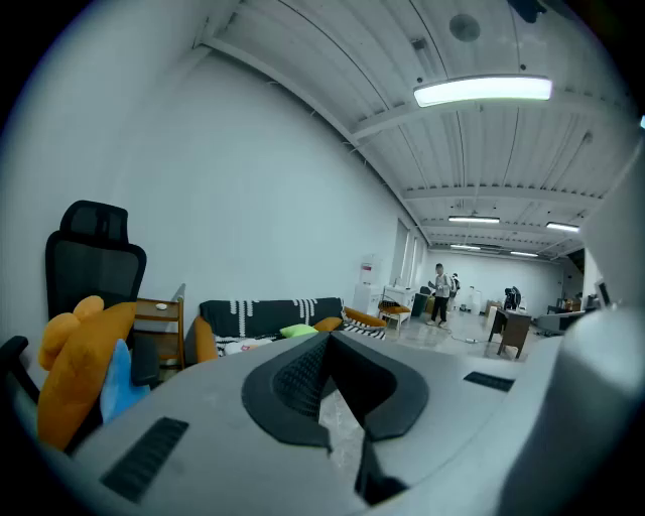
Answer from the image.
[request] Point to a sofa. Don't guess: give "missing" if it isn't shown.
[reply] [265, 312]
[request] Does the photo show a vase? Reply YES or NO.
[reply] NO
